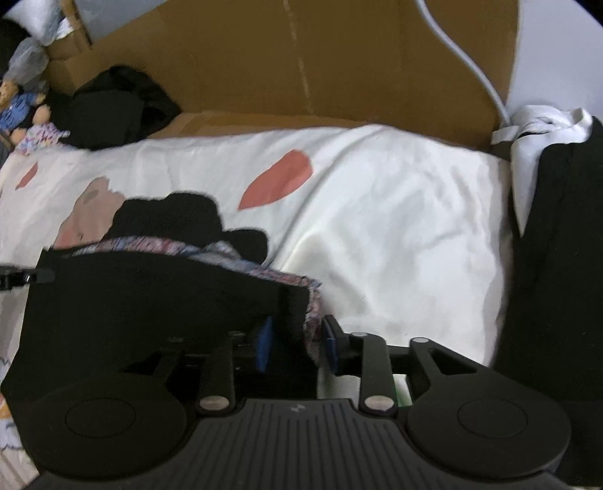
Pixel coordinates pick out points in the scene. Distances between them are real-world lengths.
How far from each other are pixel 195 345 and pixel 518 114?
1.061 feet

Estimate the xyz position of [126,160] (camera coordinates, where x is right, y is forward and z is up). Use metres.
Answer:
(-0.257, 0.342, 0.142)

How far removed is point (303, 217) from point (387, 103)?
0.18 m

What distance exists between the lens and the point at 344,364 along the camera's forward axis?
98 mm

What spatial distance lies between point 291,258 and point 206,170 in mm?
157

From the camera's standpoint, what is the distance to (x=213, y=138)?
0.33m

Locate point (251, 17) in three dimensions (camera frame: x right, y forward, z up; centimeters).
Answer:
(-5.6, 23.7, 28.0)

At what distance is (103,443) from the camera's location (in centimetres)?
3.5

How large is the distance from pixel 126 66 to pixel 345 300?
55.0 cm

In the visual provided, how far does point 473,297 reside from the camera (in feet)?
0.55

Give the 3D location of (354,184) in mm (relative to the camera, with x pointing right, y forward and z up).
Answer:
(46, 224, 60)

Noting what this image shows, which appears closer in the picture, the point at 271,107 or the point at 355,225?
the point at 355,225

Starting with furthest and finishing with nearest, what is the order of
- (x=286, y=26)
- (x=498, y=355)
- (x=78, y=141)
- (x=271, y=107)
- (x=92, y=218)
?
(x=78, y=141), (x=271, y=107), (x=92, y=218), (x=286, y=26), (x=498, y=355)

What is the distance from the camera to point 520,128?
181 mm

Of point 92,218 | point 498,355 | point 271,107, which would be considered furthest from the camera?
point 271,107

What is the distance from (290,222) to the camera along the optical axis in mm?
225

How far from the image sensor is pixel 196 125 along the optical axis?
1.316 feet

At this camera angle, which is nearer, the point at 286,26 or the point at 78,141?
the point at 286,26

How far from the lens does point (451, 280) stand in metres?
0.17

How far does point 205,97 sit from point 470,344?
480mm

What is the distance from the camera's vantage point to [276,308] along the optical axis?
14.6 cm

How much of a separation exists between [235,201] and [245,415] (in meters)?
0.22
